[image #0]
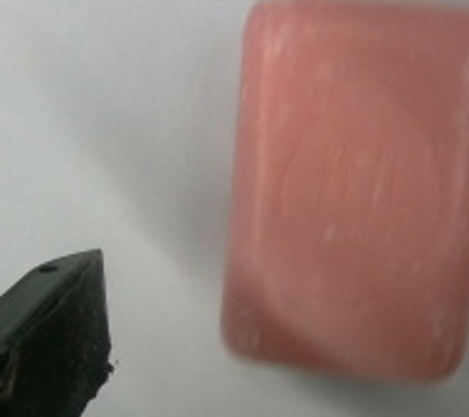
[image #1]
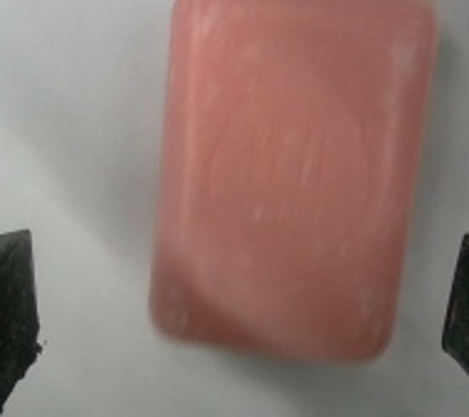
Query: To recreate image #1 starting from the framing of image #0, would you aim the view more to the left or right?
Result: right
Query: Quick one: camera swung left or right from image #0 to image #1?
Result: right
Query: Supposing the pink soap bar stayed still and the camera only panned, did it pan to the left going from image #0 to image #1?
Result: no
